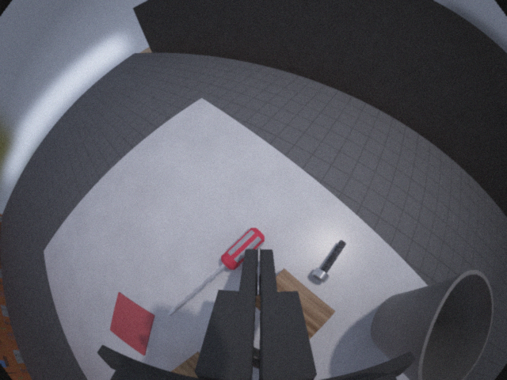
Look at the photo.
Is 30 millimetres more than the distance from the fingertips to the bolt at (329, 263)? nope
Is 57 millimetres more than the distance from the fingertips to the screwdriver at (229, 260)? yep
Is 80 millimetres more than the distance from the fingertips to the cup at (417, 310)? nope
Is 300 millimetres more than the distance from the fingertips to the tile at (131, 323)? yep
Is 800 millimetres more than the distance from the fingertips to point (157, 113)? yep
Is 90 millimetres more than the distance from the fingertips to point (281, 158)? nope
